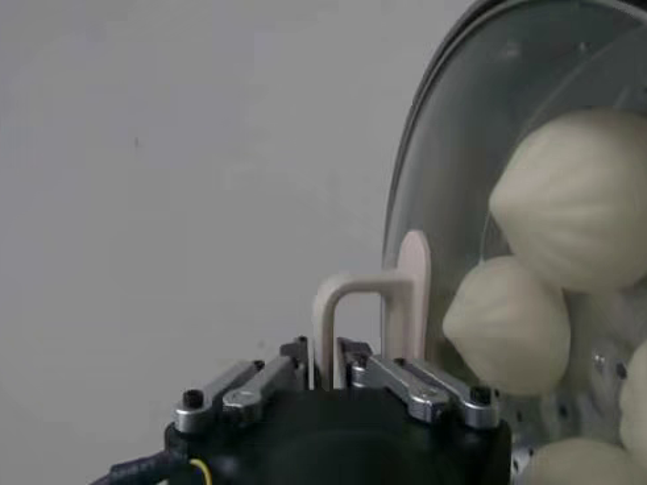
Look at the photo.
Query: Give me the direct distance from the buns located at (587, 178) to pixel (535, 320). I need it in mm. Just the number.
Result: 78
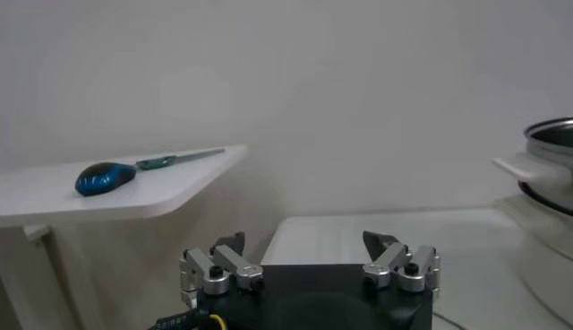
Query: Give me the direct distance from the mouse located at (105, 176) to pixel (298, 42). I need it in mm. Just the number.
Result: 454
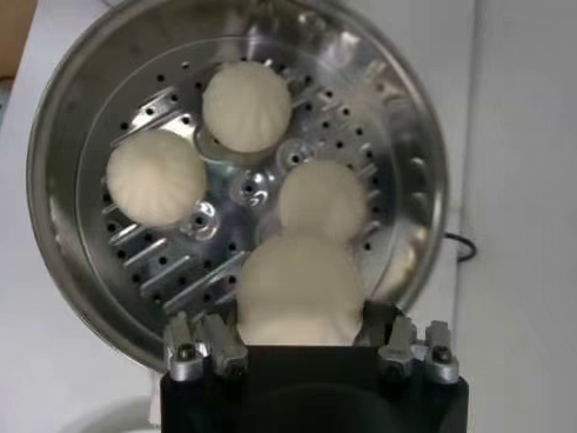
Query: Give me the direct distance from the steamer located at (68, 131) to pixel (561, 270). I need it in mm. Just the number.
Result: 618
